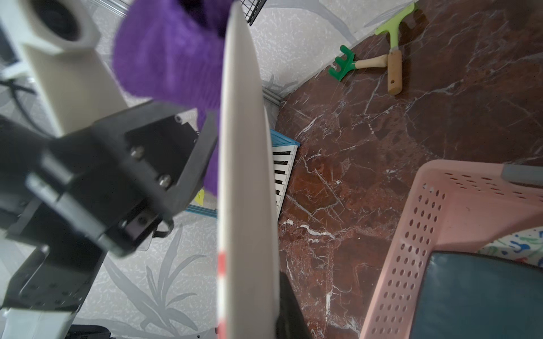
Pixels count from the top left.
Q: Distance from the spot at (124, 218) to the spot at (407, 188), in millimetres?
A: 374 millimetres
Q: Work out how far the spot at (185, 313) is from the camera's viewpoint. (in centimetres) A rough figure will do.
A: 68 centimetres
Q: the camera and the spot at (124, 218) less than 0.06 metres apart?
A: no
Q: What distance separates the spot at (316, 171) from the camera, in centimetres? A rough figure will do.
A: 51 centimetres
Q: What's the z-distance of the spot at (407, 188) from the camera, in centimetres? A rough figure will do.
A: 31 centimetres
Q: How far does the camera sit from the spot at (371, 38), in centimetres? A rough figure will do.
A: 47 centimetres
